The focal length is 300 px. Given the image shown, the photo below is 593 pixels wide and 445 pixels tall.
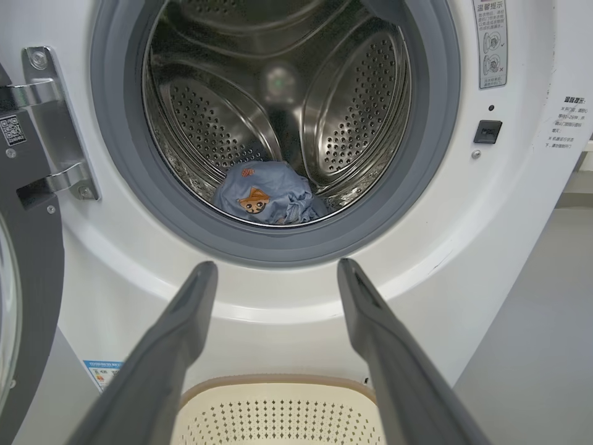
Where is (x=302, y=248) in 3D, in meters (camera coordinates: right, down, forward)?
(0.007, 0.030, 0.347)

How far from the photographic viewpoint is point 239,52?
20.43 inches

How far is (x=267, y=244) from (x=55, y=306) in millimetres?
212

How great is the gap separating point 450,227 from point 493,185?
60 millimetres

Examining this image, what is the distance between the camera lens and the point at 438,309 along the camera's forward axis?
1.237ft

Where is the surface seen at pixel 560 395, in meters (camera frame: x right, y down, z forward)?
(0.464, 0.305, 0.522)

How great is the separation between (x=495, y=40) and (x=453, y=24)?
0.128 ft

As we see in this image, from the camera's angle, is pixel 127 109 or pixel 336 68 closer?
pixel 127 109

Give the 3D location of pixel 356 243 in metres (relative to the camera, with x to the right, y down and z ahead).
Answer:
(0.067, 0.024, 0.342)

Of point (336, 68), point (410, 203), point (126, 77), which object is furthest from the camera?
point (336, 68)

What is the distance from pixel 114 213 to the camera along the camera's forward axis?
0.992 ft

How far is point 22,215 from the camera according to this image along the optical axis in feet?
0.707

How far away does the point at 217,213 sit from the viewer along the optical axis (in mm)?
386

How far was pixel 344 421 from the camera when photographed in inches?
16.57

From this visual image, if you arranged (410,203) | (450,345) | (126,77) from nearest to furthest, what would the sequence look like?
(126,77), (410,203), (450,345)

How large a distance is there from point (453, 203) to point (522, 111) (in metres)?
0.101

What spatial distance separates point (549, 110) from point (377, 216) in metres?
0.173

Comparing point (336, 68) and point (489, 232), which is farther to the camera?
point (336, 68)

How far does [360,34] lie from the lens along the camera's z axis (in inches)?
19.66

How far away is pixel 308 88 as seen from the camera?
1.848 feet

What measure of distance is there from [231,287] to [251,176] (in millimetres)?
170

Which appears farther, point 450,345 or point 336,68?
point 336,68

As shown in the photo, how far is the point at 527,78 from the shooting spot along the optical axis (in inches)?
9.80
